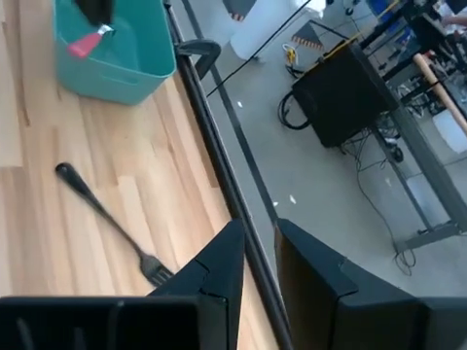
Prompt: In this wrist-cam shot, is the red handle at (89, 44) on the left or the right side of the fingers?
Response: left

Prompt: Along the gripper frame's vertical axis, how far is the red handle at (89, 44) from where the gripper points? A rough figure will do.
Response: 7 centimeters up

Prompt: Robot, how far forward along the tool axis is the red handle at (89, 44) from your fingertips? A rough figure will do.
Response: 30 centimeters

